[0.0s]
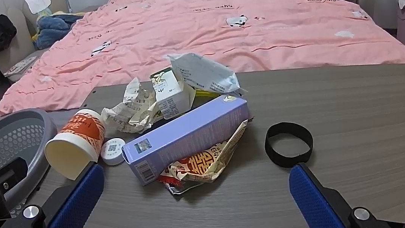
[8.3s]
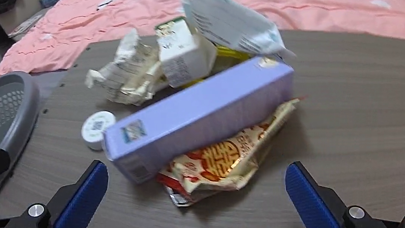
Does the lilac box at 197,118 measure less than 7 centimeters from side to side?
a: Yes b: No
a
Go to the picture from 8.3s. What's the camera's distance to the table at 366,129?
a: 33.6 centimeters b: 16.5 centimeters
b
